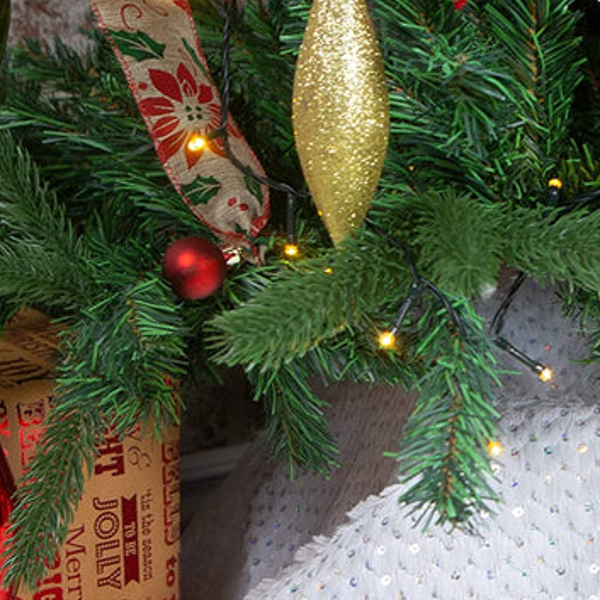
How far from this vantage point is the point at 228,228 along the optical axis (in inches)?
26.1

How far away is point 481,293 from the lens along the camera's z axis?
53 cm

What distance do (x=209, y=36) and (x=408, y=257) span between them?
215 mm

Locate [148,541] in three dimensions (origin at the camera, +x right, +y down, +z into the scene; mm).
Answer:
(-94, 150, 786)

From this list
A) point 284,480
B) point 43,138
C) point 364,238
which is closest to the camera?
point 364,238

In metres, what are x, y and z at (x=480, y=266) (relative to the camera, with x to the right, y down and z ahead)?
(0.08, -0.01, 0.53)

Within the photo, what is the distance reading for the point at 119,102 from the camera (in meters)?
0.73

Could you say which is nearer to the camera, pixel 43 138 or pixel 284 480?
pixel 43 138

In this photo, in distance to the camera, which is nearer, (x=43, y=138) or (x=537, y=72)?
(x=537, y=72)

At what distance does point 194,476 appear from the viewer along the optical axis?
1.11m

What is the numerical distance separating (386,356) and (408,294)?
0.09 metres

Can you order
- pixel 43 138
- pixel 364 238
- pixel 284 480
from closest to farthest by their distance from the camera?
1. pixel 364 238
2. pixel 43 138
3. pixel 284 480

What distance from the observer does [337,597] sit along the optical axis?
2.22ft

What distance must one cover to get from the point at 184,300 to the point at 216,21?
17 cm

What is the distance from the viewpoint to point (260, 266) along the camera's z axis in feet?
2.20

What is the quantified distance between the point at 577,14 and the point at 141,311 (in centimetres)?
26

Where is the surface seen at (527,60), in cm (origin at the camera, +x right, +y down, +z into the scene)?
(11, -12, 61)

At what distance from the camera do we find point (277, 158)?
73cm

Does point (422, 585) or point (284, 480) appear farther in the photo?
point (284, 480)

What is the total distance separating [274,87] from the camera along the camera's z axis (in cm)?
69

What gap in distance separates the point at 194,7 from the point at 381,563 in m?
0.33

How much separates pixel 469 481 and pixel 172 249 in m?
0.21

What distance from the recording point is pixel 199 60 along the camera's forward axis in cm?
65
